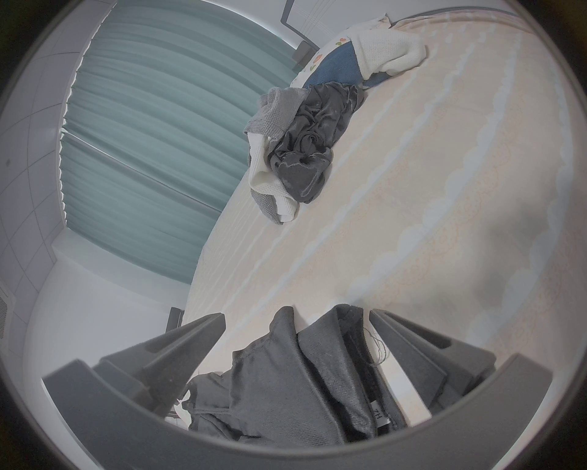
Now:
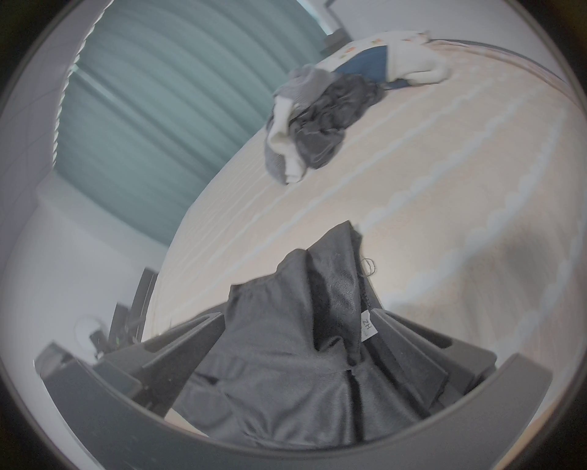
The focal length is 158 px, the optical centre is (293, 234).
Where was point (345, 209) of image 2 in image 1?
[346, 257]
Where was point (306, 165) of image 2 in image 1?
[297, 200]
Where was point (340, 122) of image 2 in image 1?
[323, 141]
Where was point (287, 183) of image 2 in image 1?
[282, 222]
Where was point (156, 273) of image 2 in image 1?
[182, 311]
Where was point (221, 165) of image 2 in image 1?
[226, 199]
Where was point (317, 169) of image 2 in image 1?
[309, 204]
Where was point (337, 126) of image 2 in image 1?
[322, 148]
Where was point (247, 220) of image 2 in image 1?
[250, 267]
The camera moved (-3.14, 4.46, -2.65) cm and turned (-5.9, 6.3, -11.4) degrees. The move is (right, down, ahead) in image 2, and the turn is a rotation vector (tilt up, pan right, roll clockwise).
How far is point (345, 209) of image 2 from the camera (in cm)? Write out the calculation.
Same point in image 1: (346, 257)
Lens distortion: small
Corrected for the turn = (346, 257) rotated by (5.9, -6.3, 11.4) degrees = (323, 248)
Disparity in y = 248 - 209 = 39 px
Pixels from centre = 248 - 234 = 14 px
Depth = (focal length × move down - pixels from centre × move ahead) / disparity = (158 × 4.46 - 14 × (-2.65)) / 39 = (704.68 - (-37.1)) / 39 = 741.78 / 39 = 19.0 cm
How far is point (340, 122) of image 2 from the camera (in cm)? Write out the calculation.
Same point in image 1: (323, 141)
Lens distortion: too large to triangulate
Depth by eye ≈ 26.4 cm
